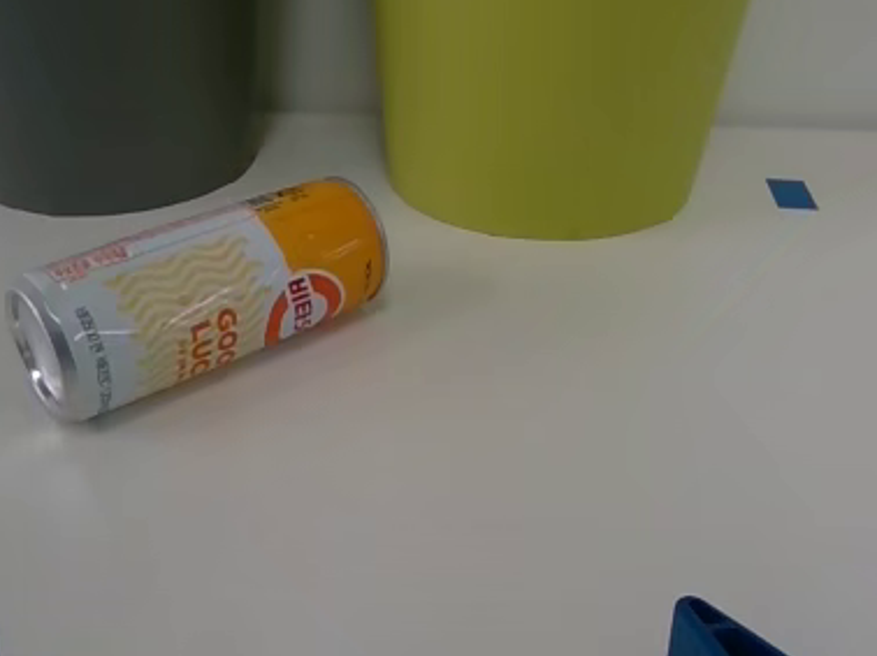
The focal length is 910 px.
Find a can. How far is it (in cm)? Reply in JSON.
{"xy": [203, 297], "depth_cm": 30.7}
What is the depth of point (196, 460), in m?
0.297
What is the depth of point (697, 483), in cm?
28.1
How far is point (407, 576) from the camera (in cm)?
25.2
